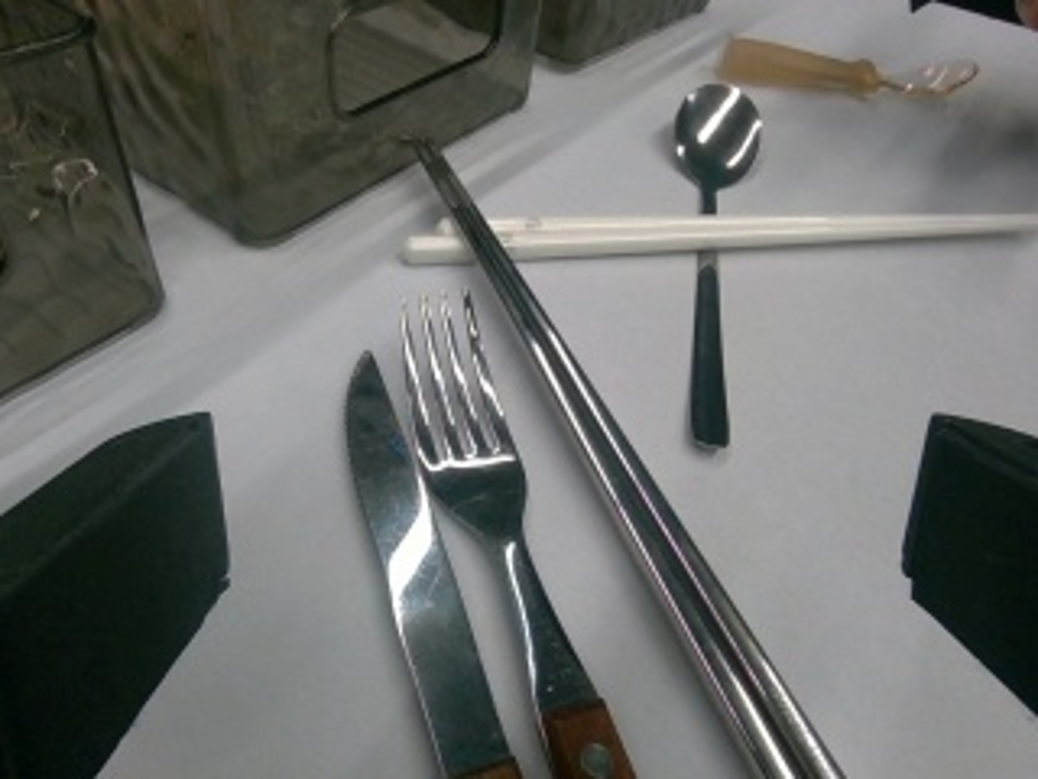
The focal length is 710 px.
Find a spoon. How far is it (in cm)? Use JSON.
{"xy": [715, 118], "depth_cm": 27.8}
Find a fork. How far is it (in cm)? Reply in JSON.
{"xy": [462, 443], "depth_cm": 17.7}
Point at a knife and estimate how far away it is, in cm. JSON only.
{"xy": [429, 621], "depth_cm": 14.4}
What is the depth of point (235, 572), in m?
0.15
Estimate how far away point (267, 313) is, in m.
0.20
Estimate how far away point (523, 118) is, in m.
0.29
